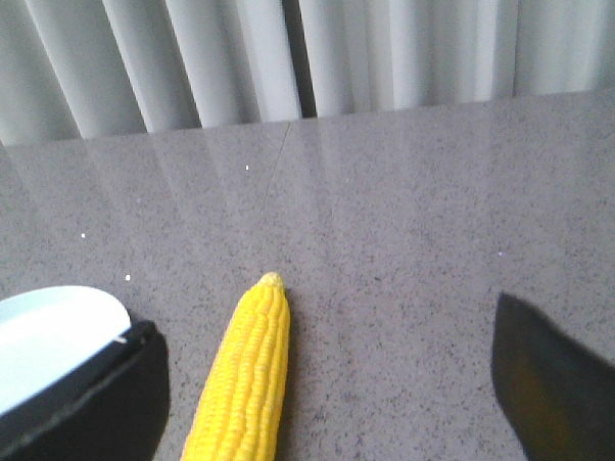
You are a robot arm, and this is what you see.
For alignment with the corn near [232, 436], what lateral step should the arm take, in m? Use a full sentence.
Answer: Seen from the wrist camera, the corn near [232, 436] is offset from the fingertips by 0.052 m left.
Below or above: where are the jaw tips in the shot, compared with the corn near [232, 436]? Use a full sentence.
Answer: The jaw tips appear above the corn near [232, 436] in the shot.
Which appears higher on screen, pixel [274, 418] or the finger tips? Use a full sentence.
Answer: The finger tips are higher in the 2D image.
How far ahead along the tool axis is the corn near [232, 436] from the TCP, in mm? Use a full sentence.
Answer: In the gripper's forward direction, the gap from the tips to the corn near [232, 436] measures 113 mm.
